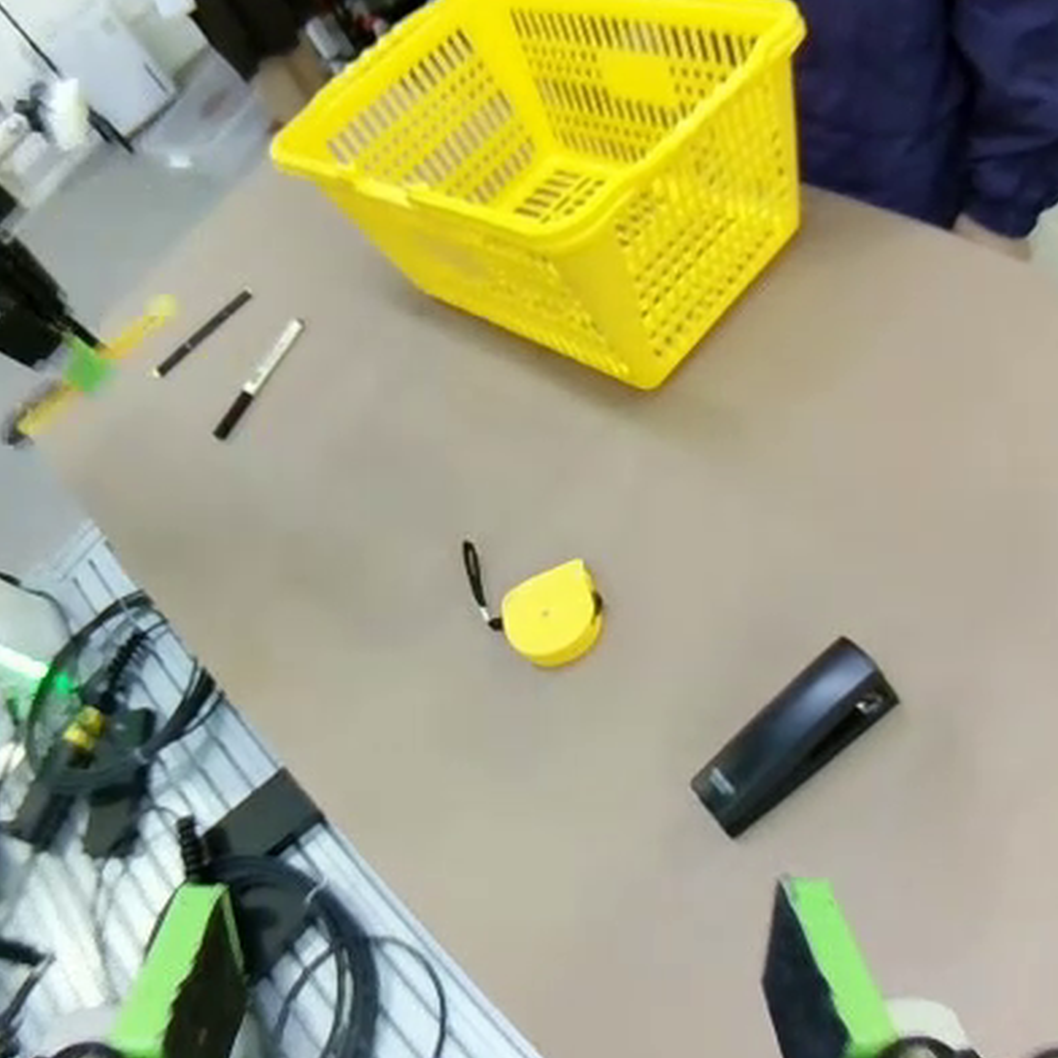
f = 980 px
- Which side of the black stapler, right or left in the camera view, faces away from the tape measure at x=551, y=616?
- right
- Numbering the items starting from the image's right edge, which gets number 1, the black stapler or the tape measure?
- the black stapler
